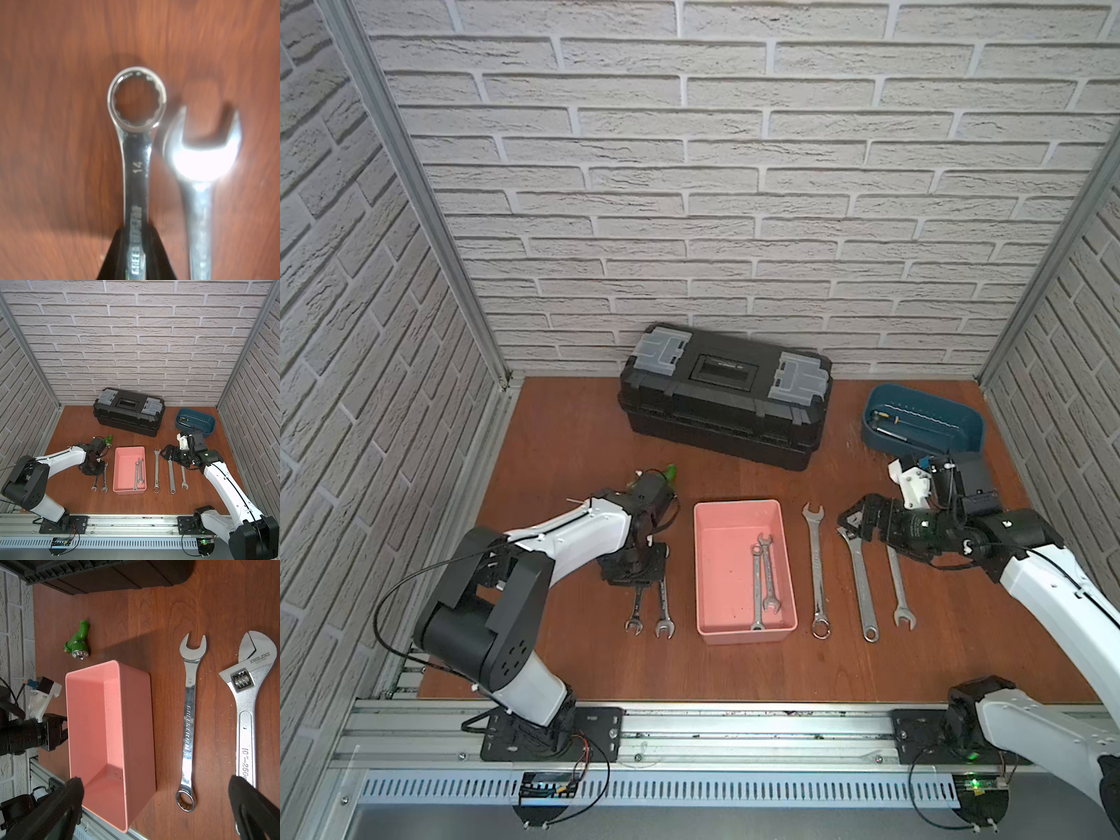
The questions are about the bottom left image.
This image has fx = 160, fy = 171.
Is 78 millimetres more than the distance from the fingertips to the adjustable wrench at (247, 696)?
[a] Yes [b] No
b
